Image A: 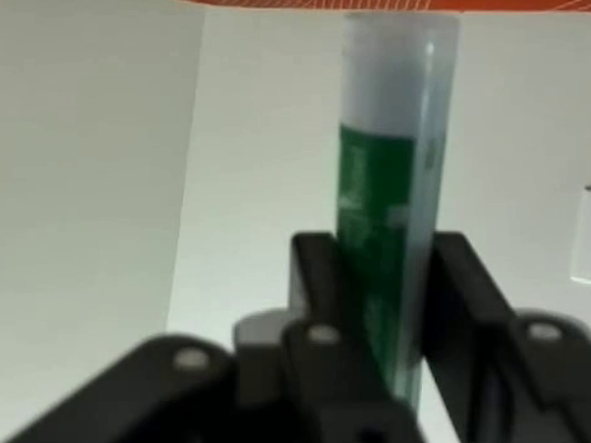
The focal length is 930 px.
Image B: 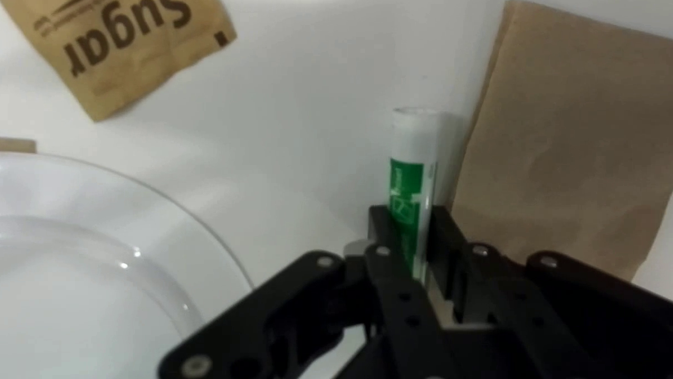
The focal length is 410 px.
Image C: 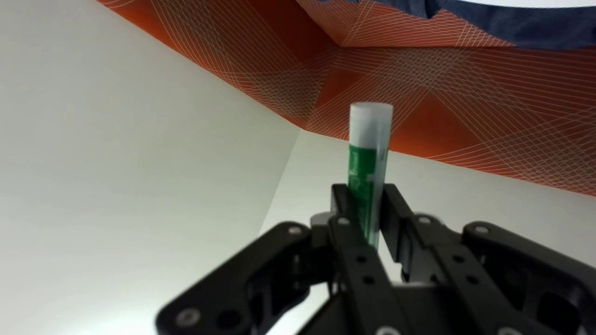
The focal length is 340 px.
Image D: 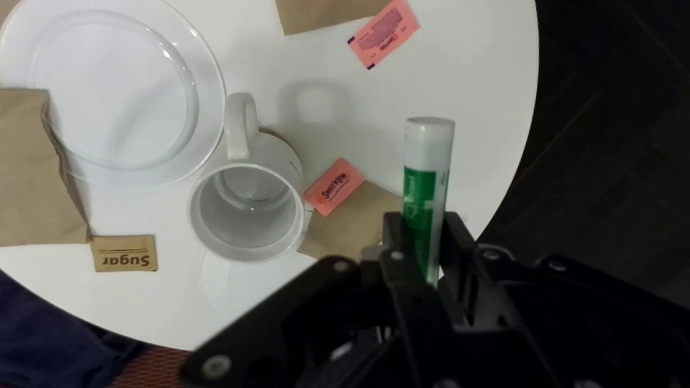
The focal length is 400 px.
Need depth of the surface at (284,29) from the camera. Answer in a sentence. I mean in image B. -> The camera is 0.15m from the surface at (284,29).
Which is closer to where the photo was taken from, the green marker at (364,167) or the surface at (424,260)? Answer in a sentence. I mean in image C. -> The surface at (424,260) is the nearer one.
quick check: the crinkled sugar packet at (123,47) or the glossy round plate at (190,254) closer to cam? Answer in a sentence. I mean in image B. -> I'd say the crinkled sugar packet.
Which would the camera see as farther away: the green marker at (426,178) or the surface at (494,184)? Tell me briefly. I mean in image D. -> The surface at (494,184).
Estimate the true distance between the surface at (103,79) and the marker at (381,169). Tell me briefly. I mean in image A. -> roughly 1.38m
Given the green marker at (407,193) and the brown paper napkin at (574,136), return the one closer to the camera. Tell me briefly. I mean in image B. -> Looks like the green marker.
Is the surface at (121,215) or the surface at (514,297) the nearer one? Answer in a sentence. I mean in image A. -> I'd say the surface at (514,297).
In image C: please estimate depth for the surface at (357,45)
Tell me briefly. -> Maybe 1.27m.
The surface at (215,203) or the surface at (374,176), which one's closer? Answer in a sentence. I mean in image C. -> That's the surface at (374,176).
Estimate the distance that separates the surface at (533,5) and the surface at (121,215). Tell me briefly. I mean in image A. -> roughly 0.78m
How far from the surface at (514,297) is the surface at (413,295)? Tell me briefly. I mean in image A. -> ~1.24m
